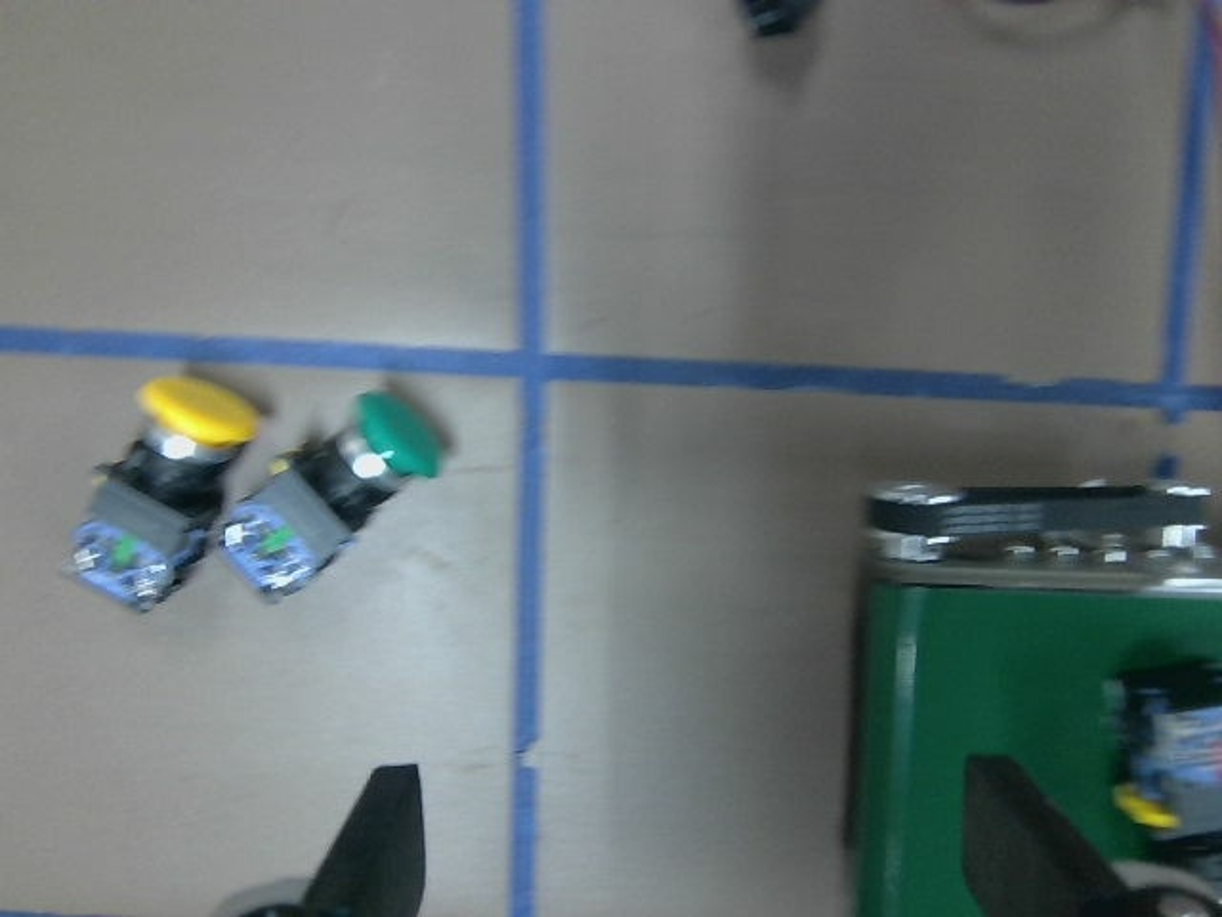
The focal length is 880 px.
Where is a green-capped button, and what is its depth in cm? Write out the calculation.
Position in the image: (396, 434)
Opposite edges: (358, 397), (435, 474)
Size in pixels = √((435 − 358)² + (474 − 397)²) = 109 px
Real size ≈ 4.0 cm
Distance = focal length × real size / size in pixels = 880 × 4.0 / 109 = 32.3 cm
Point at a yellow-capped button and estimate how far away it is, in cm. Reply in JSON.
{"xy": [197, 409], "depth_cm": 32.3}
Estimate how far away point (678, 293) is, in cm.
33.5
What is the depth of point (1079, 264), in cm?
33.6
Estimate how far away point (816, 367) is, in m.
0.34
